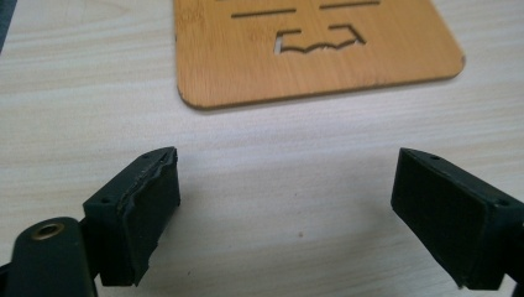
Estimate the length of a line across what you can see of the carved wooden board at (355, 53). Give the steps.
Real span ≈ 14.4 cm
Edge pixels: (177, 53), (461, 53)
Apparent span = 461 − 177 = 284 px
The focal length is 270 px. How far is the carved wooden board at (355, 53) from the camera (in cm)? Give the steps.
Depth = focal length × real span ÷ apparent span = 270 × 14.4 ÷ 284 = 13.7 cm
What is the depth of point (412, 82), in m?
0.129
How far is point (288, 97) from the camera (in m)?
0.123
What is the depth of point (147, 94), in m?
0.123
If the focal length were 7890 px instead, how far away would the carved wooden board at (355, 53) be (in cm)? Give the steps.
Depth = focal length × real span ÷ apparent span = 7890 × 14.4 ÷ 284 = 400.1 cm
